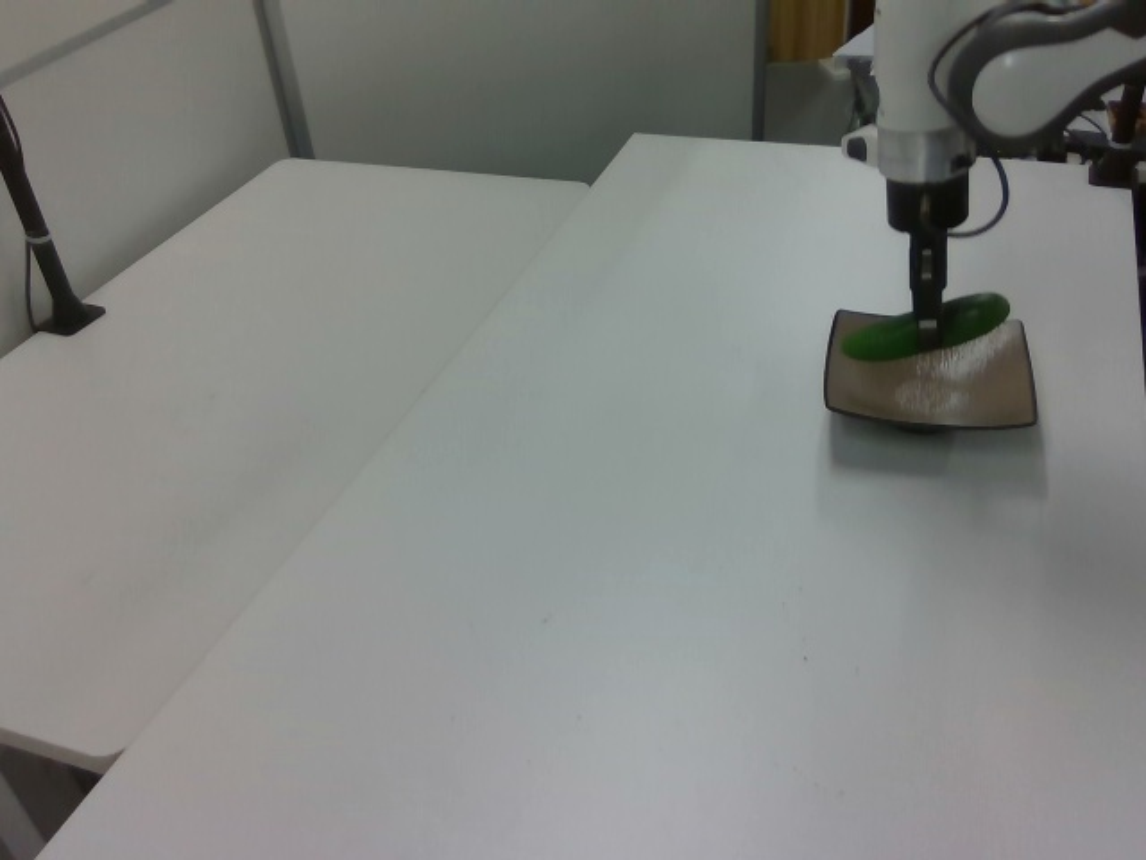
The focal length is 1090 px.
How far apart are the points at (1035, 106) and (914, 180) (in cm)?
16.5
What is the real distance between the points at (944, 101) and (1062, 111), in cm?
13.3
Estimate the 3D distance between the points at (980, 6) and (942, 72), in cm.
5.8
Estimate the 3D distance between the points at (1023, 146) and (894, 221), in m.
0.18
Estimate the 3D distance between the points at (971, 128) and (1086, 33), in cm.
10.4
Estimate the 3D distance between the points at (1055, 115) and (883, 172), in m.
0.20
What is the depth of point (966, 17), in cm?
92.3
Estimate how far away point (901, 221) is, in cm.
103.5
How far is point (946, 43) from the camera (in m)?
0.93
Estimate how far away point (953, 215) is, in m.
1.02
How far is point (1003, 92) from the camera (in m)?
0.84
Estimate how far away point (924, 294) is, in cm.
104.0
